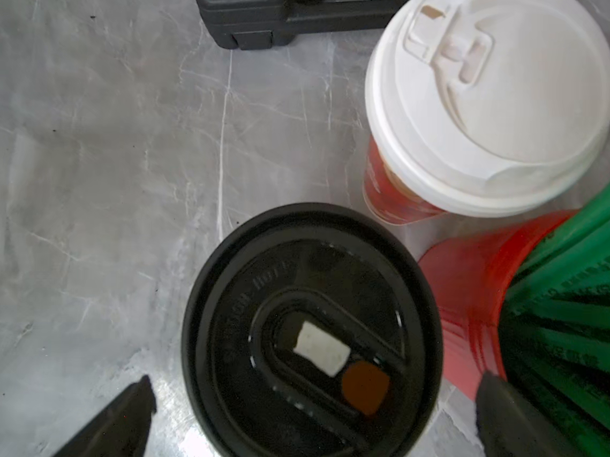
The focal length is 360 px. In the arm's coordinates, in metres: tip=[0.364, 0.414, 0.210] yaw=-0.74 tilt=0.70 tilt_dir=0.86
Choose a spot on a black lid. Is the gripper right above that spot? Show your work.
Black lid: pixel (312, 350)
Going straight down, the gripper lands at: (309, 387)
Error right in the picture ~ 0.000 m
Error up in the picture ~ 0.010 m
Picture right, in the arm's axes = (cos(yaw), sin(yaw)) = (cos(-0.74), sin(-0.74)) = (0.738, -0.674)
Picture up, in the arm's axes = (-sin(yaw), cos(yaw)) = (0.674, 0.738)
Move = error right * picture right + error up * picture up = 0.000 * (0.738, -0.674) + 0.010 * (0.674, 0.738) = (0.007, 0.007) m
Target = tip + move = (0.364, 0.414) + (0.007, 0.007) = (0.371, 0.421) m
Distance to move = sqrt(0.007**2 + 0.007**2) = 0.010 m
Lined up (within 0.02 m)? 0.010 < 0.02, so yes
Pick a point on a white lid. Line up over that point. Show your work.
White lid: pixel (490, 88)
Going straight down, the gripper lands at: (309, 387)
Error right in the picture ~ 0.064 m
Error up in the picture ~ 0.092 m
Picture right, in the arm's axes = (cos(yaw), sin(yaw)) = (cos(-0.74), sin(-0.74)) = (0.738, -0.674)
Picture up, in the arm's axes = (-sin(yaw), cos(yaw)) = (0.674, 0.738)
Move = error right * picture right + error up * picture up = 0.064 * (0.738, -0.674) + 0.092 * (0.674, 0.738) = (0.109, 0.025) m
Target = tip + move = (0.364, 0.414) + (0.109, 0.025) = (0.473, 0.439) m
Distance to move = sqrt(0.109**2 + 0.025**2) = 0.112 m
Lined up already (within 0.02 m)? 0.112 >= 0.02, so no
